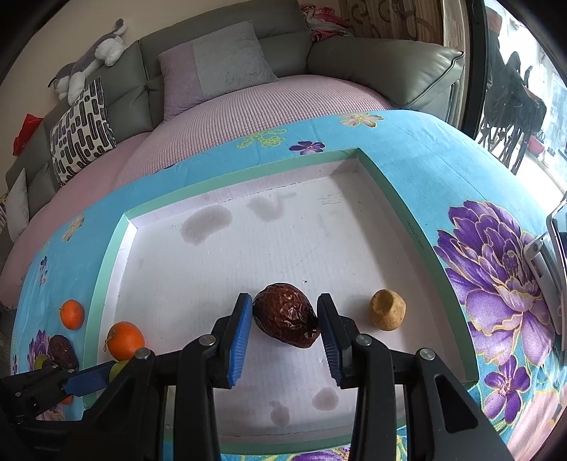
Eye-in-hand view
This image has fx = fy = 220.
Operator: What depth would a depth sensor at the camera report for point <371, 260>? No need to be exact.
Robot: Approx. 158 millimeters
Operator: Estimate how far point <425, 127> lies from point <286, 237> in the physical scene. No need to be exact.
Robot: Approx. 325 millimeters
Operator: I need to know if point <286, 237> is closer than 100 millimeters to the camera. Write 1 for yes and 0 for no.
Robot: 0
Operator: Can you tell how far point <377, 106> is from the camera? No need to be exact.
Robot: Approx. 389 millimeters
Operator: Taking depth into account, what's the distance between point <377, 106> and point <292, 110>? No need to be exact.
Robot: Approx. 199 millimeters
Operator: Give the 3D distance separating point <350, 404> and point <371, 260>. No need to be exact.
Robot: Approx. 106 millimeters
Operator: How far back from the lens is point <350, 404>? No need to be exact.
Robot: Approx. 102 millimeters
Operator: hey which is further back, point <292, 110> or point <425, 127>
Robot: Point <292, 110>
